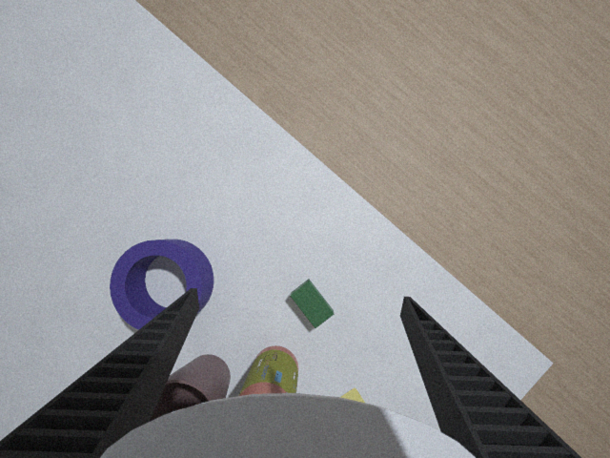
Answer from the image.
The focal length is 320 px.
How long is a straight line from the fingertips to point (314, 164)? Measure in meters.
about 0.320 meters

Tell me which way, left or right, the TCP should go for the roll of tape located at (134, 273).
left

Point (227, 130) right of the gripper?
no

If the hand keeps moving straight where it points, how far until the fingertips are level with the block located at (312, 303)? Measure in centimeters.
about 21.9 centimeters

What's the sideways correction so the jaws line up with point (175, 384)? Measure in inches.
6.4 inches left

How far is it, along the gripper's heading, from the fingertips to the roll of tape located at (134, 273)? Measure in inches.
about 9.2 inches

